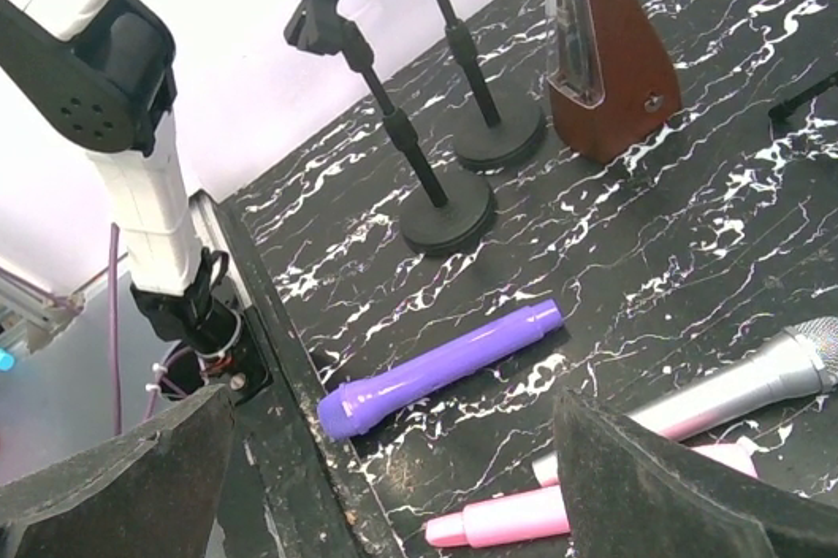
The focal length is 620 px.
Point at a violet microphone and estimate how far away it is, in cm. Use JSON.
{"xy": [355, 408], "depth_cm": 54.8}
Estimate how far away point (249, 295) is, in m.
0.766
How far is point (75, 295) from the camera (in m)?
0.950
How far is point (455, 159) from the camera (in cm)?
73.3
